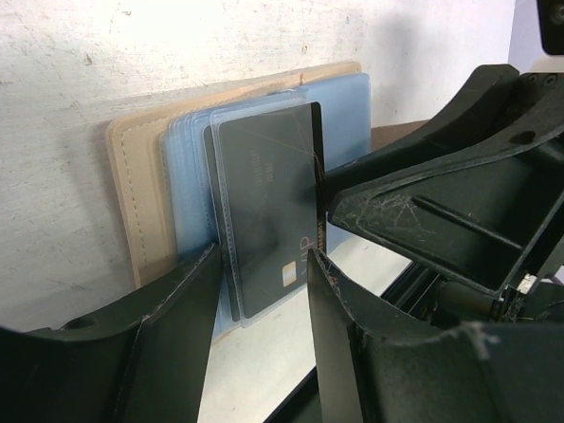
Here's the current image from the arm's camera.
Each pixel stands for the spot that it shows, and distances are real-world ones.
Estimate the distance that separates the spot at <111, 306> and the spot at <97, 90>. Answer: around 2.5 inches
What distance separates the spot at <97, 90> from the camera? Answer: around 4.3 inches
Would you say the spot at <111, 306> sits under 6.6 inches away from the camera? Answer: yes
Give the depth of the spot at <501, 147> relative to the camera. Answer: around 5.7 inches
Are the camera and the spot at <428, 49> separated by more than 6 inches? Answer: yes
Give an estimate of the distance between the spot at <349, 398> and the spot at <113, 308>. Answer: around 2.1 inches
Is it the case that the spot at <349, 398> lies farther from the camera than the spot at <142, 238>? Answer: no
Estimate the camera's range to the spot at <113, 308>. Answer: around 3.3 inches
